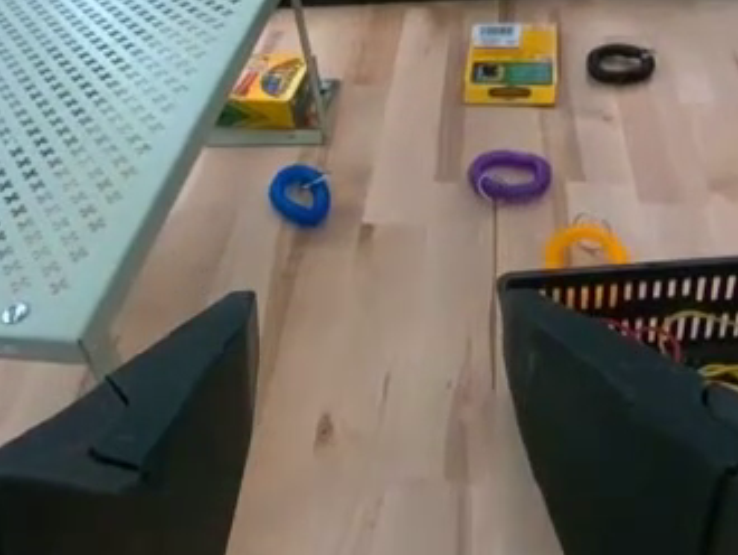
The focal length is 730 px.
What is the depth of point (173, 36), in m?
0.40
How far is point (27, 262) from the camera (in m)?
0.27
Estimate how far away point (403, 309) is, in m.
0.42
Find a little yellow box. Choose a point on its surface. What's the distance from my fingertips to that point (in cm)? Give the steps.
Where the fingertips would meet: at (386, 317), depth ~ 11.0 cm
Little yellow box: at (508, 79), depth ~ 58.2 cm
Forward = object depth - fingertip depth = 58.2 - 11.0 = 47.2 cm
Right of the fingertips ~ 14.2 cm
Down from the fingertips ~ -10.8 cm
Total distance = sqrt(forward**2 + right**2 + down**2) = sqrt(47.2**2 + 14.2**2 + (-10.8)**2) = 50.5 cm
